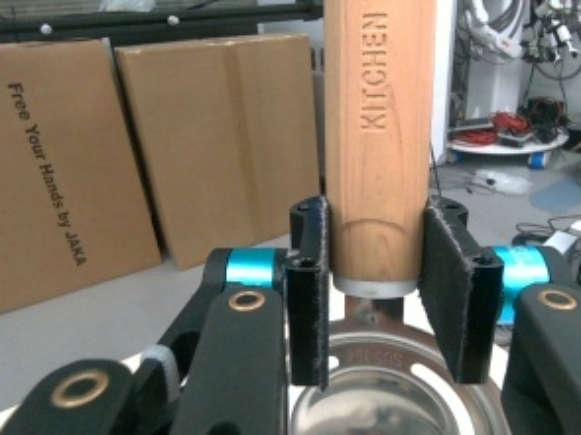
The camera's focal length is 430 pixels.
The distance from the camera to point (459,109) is 2.82 m.
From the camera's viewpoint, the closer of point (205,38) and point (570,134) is point (205,38).
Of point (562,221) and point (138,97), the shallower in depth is point (138,97).
